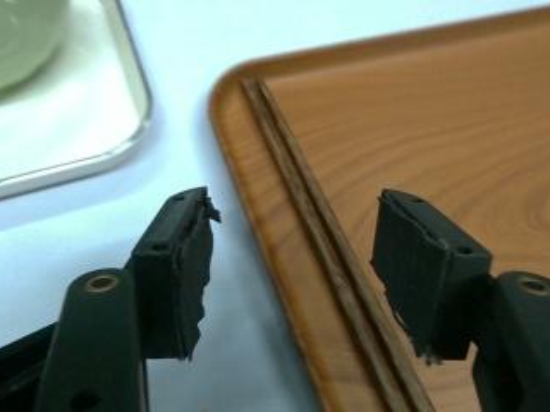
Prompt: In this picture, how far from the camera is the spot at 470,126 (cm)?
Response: 19.9

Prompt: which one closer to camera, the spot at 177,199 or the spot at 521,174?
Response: spot at 177,199

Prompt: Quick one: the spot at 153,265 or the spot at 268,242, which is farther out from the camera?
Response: spot at 268,242

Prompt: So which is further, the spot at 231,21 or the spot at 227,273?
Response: spot at 231,21

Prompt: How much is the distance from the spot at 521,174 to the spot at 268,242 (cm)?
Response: 13.3

